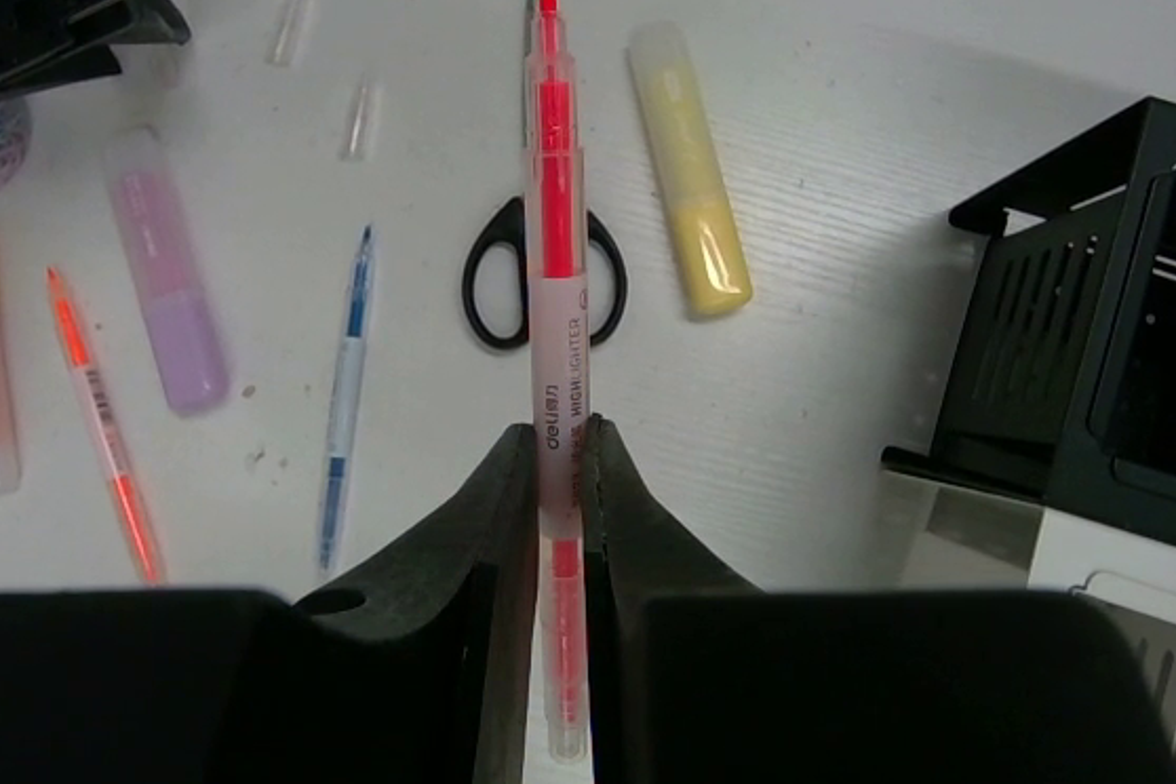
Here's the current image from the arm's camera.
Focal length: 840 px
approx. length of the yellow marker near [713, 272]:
12 centimetres.
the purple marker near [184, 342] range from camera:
33 centimetres.
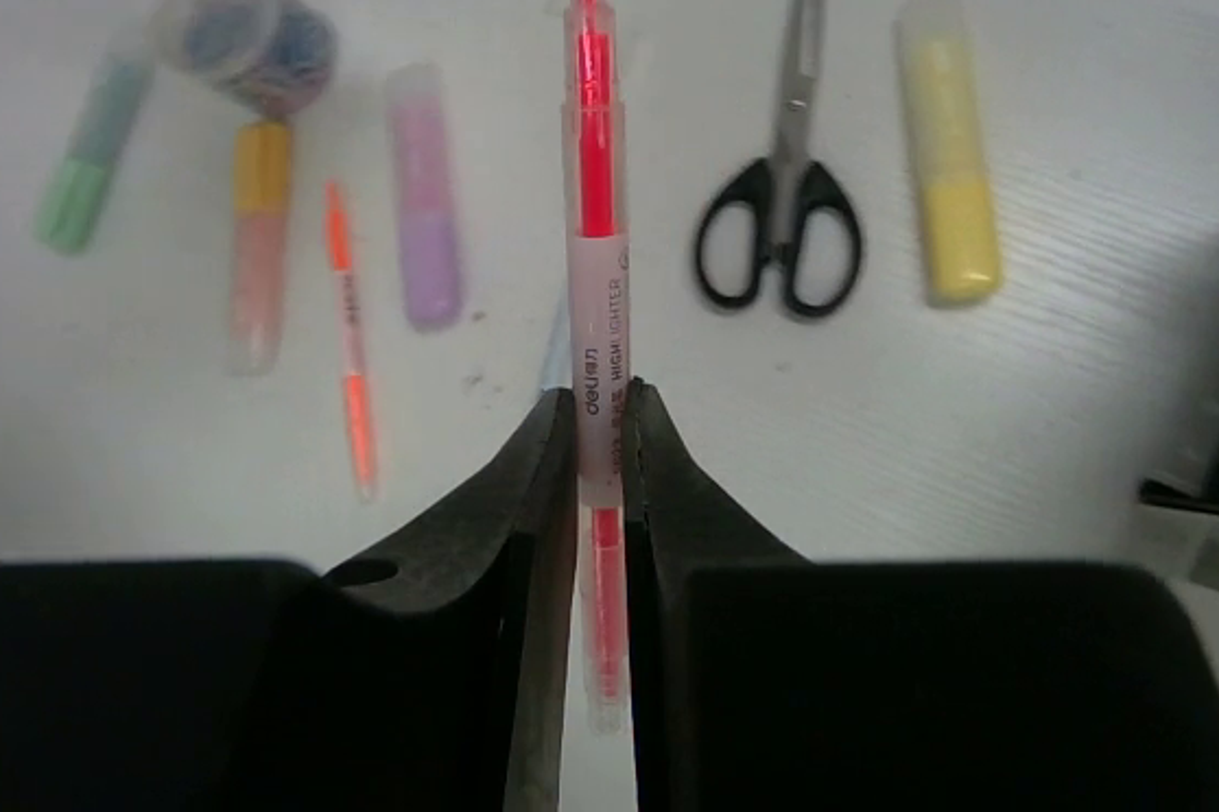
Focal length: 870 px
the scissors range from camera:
34 centimetres.
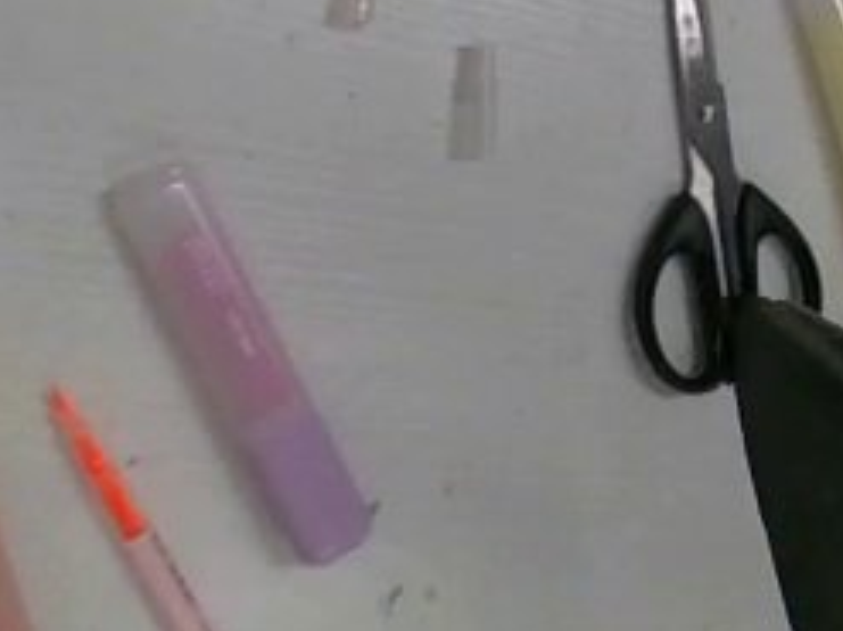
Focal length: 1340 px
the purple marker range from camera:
35 centimetres.
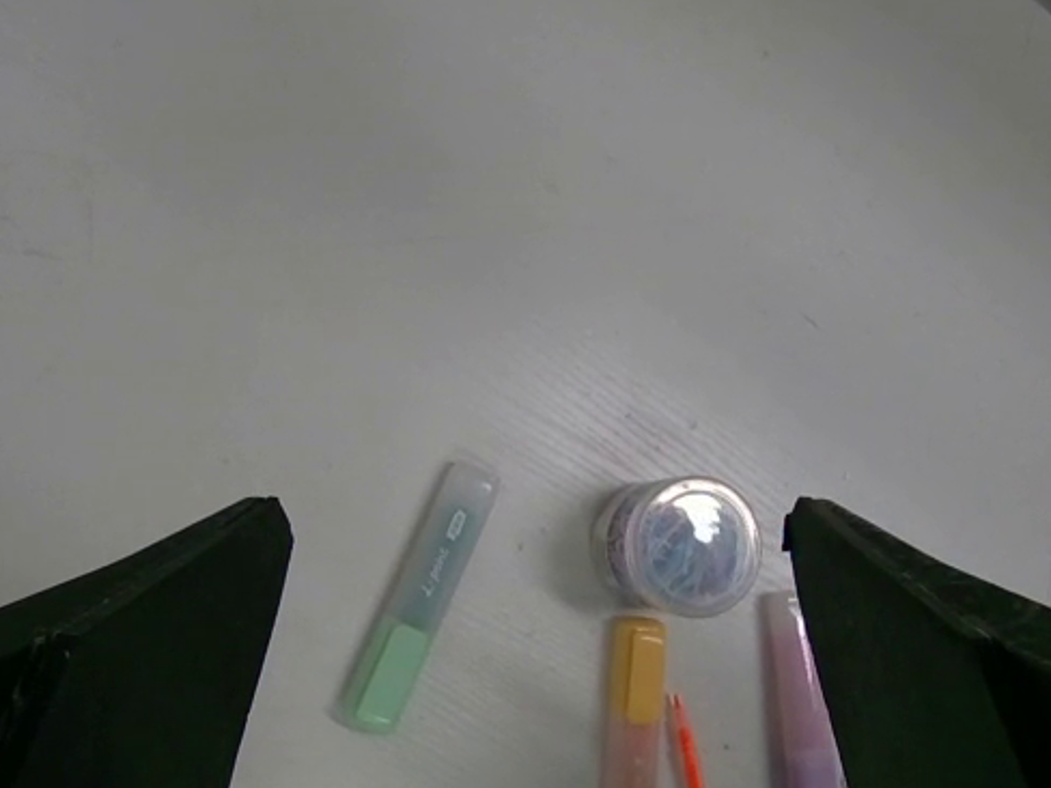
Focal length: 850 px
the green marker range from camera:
35 centimetres.
